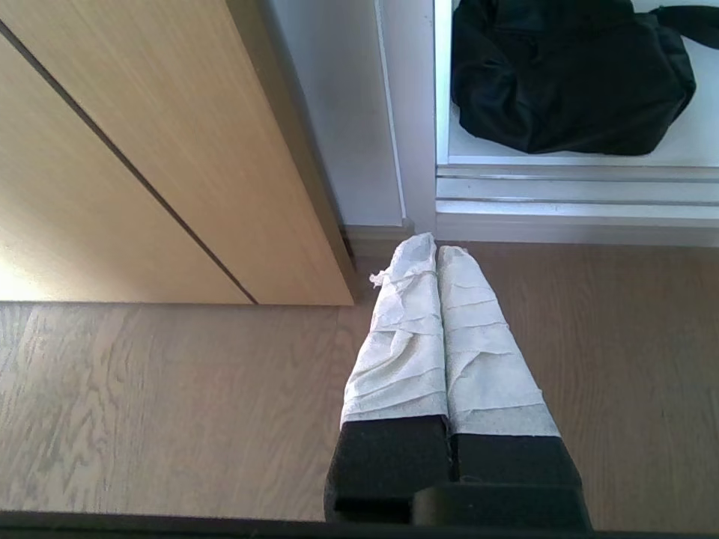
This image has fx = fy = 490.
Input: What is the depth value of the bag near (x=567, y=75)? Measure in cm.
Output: 73.9 centimeters.
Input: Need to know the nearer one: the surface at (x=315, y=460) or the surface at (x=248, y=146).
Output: The surface at (x=248, y=146).
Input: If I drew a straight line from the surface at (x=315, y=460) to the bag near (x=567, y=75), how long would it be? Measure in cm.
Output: 69.0 centimeters.
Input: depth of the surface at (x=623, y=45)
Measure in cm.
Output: 74.5 centimeters.
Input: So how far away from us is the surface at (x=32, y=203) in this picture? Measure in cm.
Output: 52.9 centimeters.
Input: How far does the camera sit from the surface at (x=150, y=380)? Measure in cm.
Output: 77.5 centimeters.
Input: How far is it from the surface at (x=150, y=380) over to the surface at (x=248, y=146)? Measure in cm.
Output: 51.1 centimeters.
